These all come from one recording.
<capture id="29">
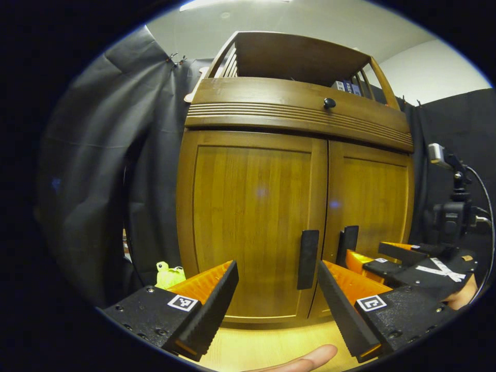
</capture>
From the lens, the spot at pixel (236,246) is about 27 cm away.
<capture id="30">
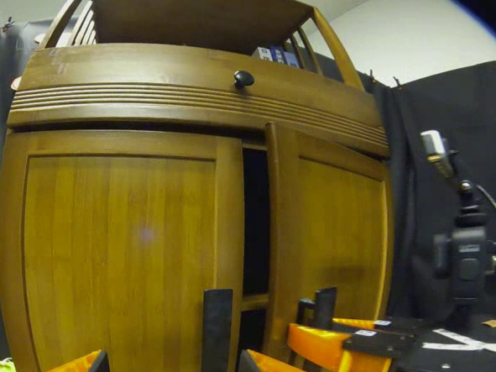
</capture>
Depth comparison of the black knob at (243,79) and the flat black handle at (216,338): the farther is the black knob.
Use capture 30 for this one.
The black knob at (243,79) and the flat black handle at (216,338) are 34 cm apart.
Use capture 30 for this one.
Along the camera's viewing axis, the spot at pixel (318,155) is 32 cm out.
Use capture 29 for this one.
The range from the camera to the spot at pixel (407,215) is 26 cm.
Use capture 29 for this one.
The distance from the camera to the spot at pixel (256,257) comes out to 27 cm.
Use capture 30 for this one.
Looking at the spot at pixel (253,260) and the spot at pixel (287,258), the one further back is the spot at pixel (253,260).
